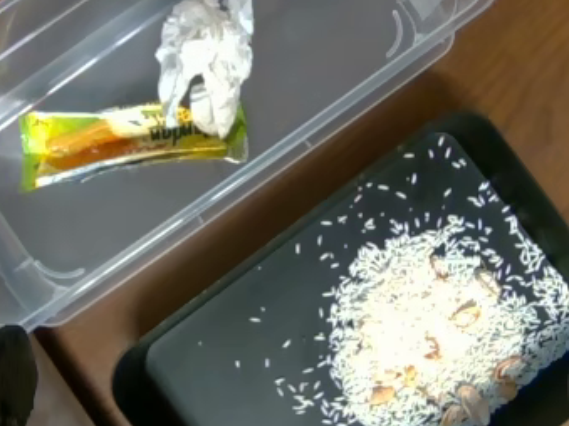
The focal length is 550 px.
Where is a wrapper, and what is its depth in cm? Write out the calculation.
Position in the image: (126, 138)
Edge pixels: (24, 152), (245, 134)
Apparent size = √((245 − 24)² + (152 − 134)²) = 222 px
True size ≈ 13.1 cm
Distance from the camera = focal length × true size ÷ apparent size = 550 × 13.1 ÷ 222 = 32.5 cm
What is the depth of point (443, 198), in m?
0.353
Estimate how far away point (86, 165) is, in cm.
32.1
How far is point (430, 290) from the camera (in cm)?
34.9
